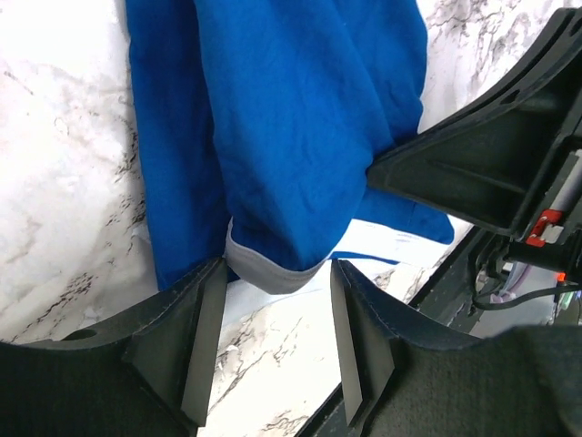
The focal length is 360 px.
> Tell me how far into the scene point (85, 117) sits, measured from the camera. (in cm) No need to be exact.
11 centimeters.
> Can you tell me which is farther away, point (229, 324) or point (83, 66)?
Point (229, 324).
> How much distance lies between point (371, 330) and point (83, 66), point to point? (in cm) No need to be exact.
11 centimeters.
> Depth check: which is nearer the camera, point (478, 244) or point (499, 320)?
Point (478, 244).
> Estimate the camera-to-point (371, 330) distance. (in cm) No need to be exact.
8 centimeters.
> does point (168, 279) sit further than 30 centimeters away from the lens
No.
